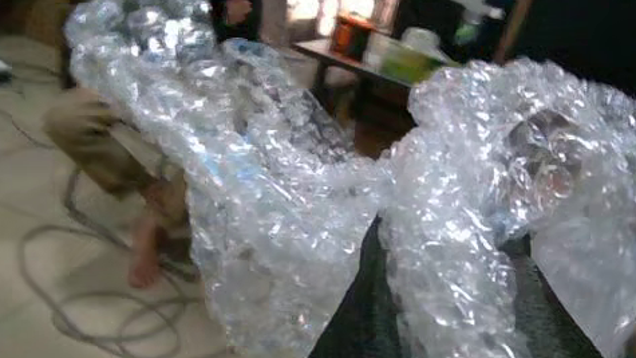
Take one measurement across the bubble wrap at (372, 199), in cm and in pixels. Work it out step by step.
Actual span ≈ 14.4 cm
Edges: (73, 64), (635, 318)
Apparent span = sqrt((635 - 73)^2 + (318 - 64)^2) = 617 px
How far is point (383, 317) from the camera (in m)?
0.066
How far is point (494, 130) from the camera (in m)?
0.096
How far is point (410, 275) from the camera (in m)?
0.070
